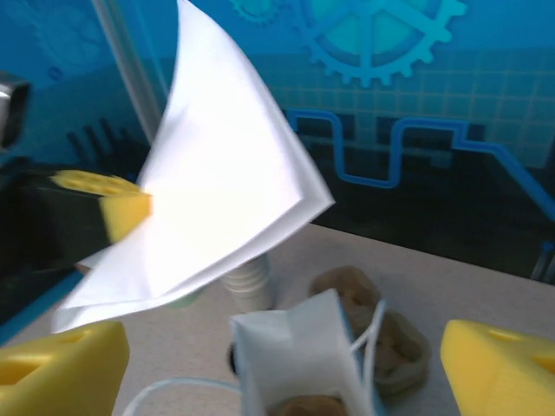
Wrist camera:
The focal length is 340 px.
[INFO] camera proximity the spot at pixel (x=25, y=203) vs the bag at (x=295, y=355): The spot at pixel (x=25, y=203)
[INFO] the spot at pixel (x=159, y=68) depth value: 845 millimeters
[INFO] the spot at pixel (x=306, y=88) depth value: 658 millimeters
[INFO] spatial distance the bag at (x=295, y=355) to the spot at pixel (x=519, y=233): 469 millimeters
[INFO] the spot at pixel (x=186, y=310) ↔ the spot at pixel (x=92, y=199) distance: 530 millimeters
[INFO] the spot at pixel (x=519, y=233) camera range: 589 millimeters
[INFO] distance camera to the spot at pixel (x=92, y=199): 215 millimeters
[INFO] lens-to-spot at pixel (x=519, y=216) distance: 573 millimeters
